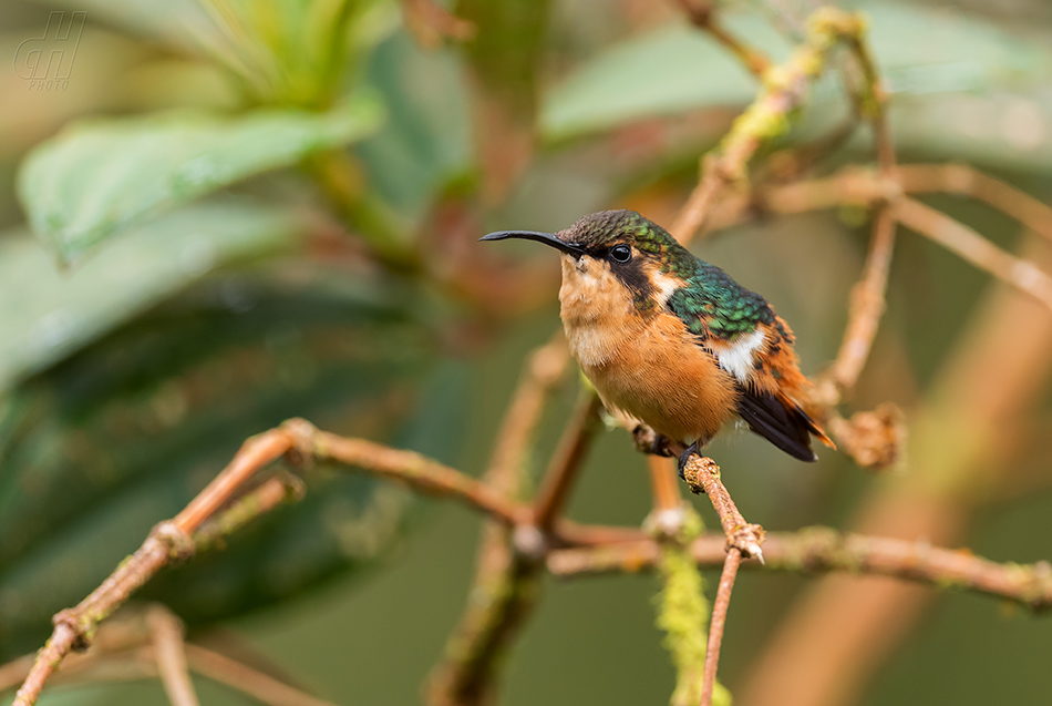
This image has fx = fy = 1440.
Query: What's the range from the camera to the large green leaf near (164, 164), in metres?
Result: 0.271 metres
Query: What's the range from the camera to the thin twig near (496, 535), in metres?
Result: 0.314 metres
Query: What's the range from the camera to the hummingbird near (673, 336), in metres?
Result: 0.210 metres
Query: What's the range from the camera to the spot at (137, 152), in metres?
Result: 0.278 metres
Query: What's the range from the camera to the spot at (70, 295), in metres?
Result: 0.315 metres
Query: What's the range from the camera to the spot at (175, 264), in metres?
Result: 0.318 metres
